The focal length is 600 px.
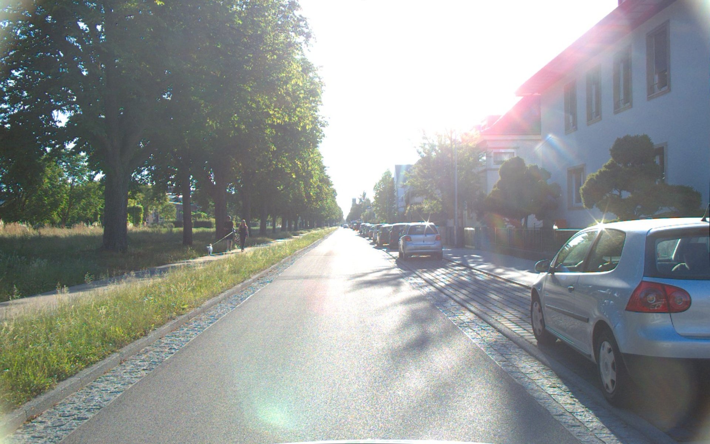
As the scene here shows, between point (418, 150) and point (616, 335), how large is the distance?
123 ft

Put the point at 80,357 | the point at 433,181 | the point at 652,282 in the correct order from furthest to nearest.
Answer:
1. the point at 433,181
2. the point at 80,357
3. the point at 652,282

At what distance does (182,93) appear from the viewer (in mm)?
24349

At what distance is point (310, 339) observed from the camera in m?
7.69

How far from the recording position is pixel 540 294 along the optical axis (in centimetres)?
764

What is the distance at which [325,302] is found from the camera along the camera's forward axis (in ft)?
37.8

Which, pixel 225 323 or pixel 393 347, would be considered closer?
pixel 393 347

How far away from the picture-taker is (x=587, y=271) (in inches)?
230

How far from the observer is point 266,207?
204 feet

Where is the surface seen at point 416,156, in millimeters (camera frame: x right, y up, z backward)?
(4032, 4238, -43042)

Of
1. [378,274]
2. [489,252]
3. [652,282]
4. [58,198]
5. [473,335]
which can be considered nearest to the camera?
[652,282]

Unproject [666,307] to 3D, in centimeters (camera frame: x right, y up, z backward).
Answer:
(229, -64, -449)

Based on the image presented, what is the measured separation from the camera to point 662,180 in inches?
740

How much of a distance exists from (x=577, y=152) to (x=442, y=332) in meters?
18.9

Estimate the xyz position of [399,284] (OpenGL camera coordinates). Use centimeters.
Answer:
(99, -162, -1542)

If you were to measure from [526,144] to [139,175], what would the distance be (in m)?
25.5

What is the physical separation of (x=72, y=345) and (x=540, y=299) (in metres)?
5.57

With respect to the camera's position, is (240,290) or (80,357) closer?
(80,357)

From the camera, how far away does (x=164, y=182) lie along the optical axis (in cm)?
3857

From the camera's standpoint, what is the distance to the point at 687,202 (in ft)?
49.5

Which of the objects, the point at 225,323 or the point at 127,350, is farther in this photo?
the point at 225,323

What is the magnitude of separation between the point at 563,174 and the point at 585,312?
72.6 feet

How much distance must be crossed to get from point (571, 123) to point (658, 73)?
6.97 m
